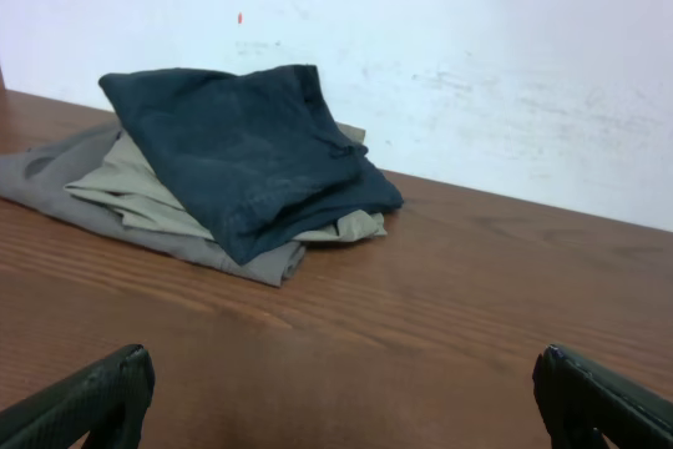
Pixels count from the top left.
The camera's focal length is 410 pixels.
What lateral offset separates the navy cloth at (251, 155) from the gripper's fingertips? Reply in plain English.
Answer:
Maybe 3.8 inches to the left.
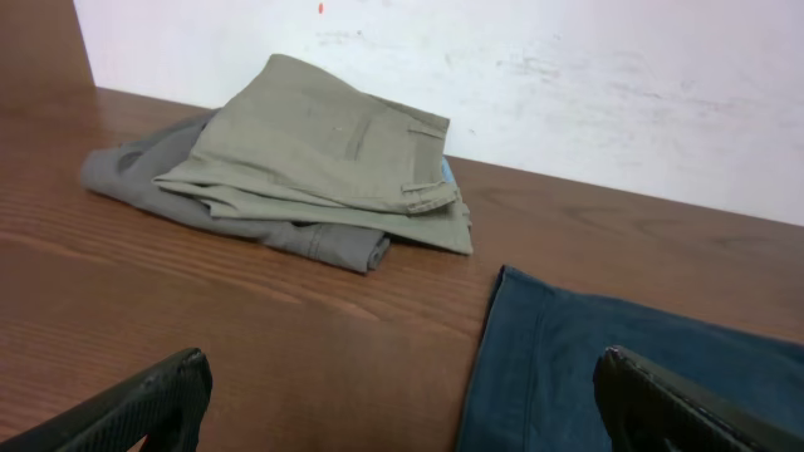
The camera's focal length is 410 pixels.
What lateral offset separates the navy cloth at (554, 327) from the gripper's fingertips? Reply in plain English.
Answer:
Maybe 4.8 inches to the right.
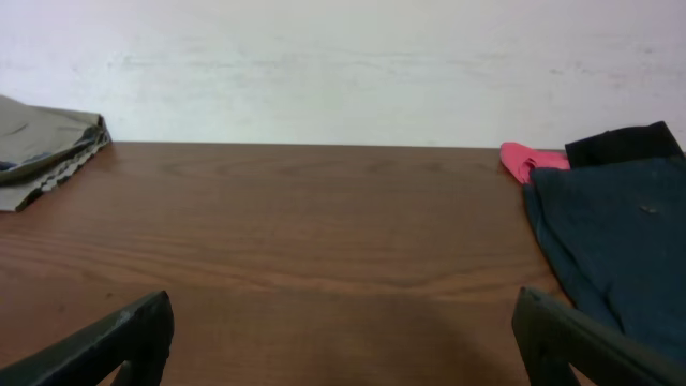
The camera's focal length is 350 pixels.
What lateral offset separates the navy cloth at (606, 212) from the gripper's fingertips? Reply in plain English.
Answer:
Maybe 12.0 inches to the right.
